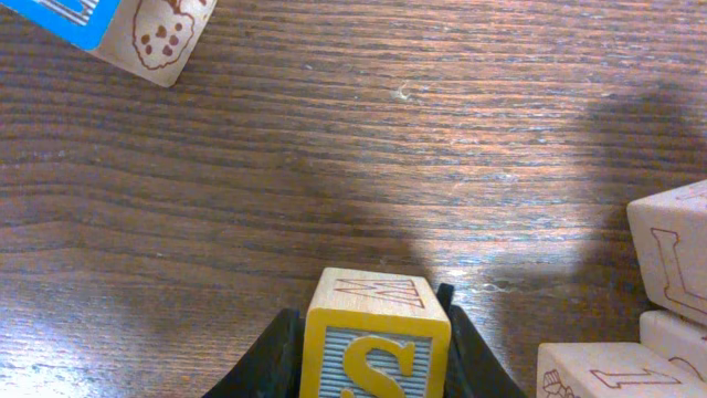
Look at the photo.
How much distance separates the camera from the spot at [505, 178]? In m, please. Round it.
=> It's 0.10 m away.
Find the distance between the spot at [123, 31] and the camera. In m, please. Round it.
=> About 0.08 m.
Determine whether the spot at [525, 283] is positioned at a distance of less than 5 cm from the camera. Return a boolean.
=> False
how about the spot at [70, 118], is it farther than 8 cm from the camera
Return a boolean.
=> True
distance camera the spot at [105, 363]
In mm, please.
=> It's roughly 109 mm from the lens.
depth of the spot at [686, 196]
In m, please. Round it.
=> I'd say 0.09 m.
